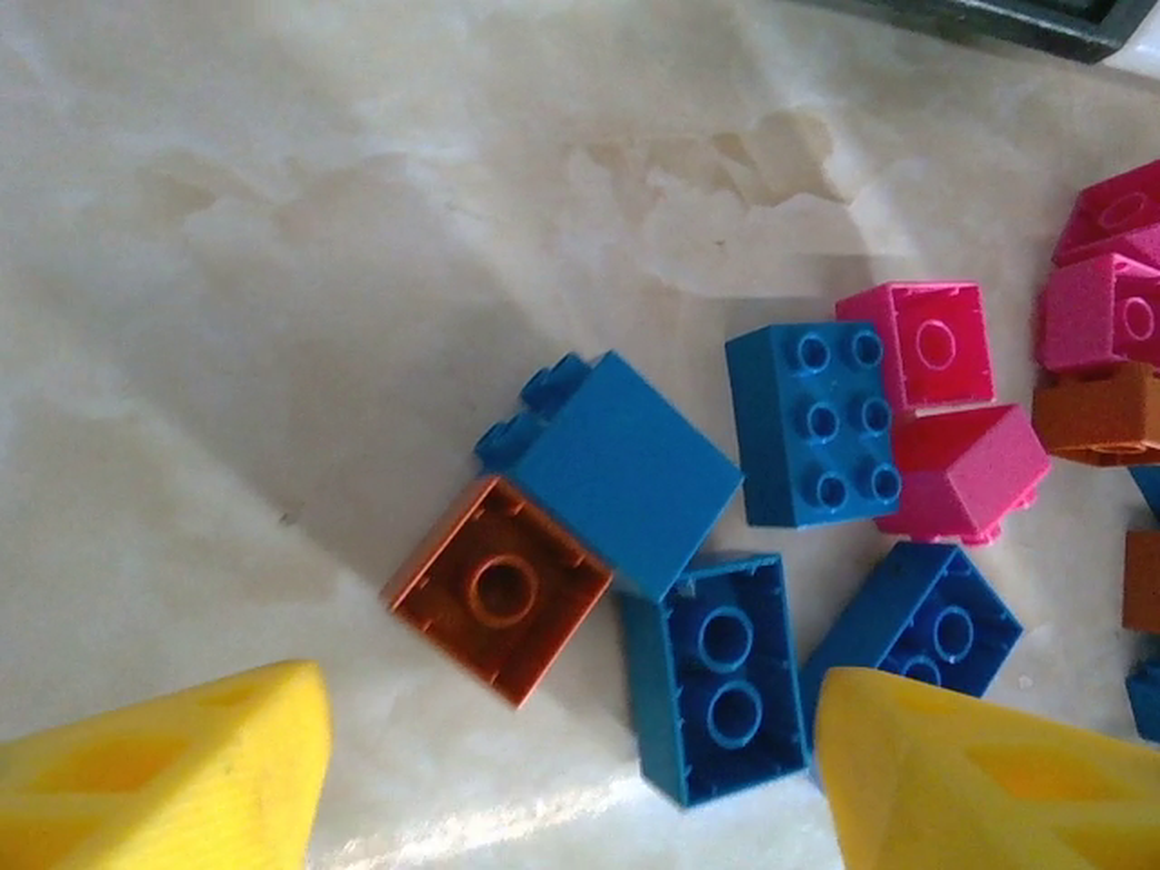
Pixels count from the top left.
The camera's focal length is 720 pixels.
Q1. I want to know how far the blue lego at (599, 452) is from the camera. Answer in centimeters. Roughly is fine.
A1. Approximately 13 centimeters.

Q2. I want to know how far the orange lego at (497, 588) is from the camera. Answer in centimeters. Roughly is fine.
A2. Approximately 14 centimeters.

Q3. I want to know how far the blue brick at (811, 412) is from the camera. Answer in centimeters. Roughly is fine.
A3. Approximately 16 centimeters.

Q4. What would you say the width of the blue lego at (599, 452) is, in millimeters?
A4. Approximately 31 millimeters.

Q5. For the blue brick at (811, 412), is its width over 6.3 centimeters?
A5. No.

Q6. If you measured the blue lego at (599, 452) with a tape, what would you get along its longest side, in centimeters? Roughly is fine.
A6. Approximately 5 centimeters.

